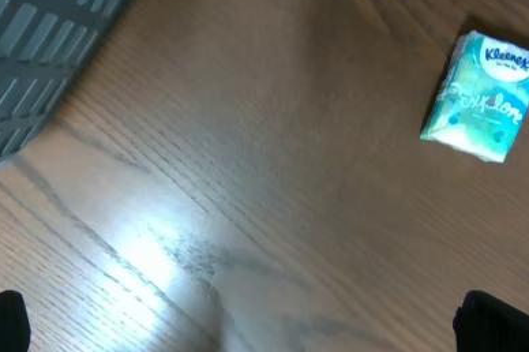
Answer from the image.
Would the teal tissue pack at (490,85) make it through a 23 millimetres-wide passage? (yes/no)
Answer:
no
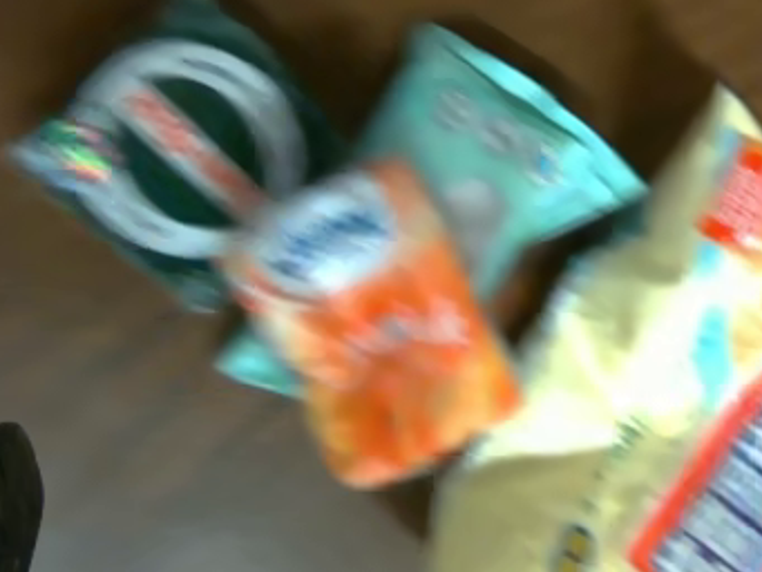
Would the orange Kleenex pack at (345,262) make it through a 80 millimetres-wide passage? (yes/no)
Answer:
yes
